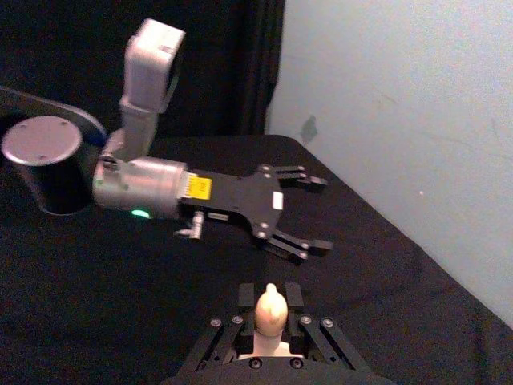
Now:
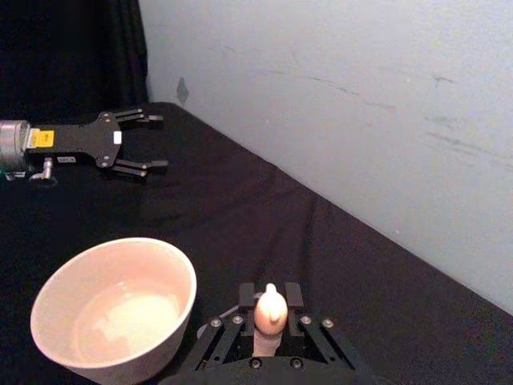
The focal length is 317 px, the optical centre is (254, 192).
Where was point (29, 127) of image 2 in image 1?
[187, 170]
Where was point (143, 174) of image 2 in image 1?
[303, 255]
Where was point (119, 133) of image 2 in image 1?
[279, 195]
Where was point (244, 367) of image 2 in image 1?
on the gripper
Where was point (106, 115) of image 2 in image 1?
[266, 169]
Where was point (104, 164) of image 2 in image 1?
[261, 234]
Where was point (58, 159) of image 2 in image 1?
[209, 214]
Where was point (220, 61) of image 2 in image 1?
[370, 110]
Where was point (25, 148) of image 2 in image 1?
[180, 197]
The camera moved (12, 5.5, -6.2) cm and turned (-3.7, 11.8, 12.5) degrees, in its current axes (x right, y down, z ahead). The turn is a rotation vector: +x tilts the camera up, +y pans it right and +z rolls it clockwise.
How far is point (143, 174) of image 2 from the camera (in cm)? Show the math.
In image 1: (303, 255)
Lens distortion: small
Without the rotation = (303, 255) rotated by (3.7, -11.8, -12.5) degrees = (248, 229)
Disparity in x = 248 - 143 = 105 px
Pixels from centre = 248 - 254 = -6 px
Depth = (focal length · move right - pixels from centre · move ahead) / disparity = (317 · 12 - (-6) · (-6.2)) / 105 = (3804 - 37.2) / 105 = 3766.8 / 105 = 35.9 cm
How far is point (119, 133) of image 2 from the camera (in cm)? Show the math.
In image 1: (279, 195)
Lens distortion: small
Without the rotation = (279, 195) rotated by (3.7, -11.8, -12.5) degrees = (212, 176)
Disparity in x = 212 - 119 = 93 px
Pixels from centre = 212 - 254 = -42 px
Depth = (focal length · move right - pixels from centre · move ahead) / disparity = (317 · 12 - (-42) · (-6.2)) / 93 = (3804 - 260.4) / 93 = 3543.6 / 93 = 38.1 cm
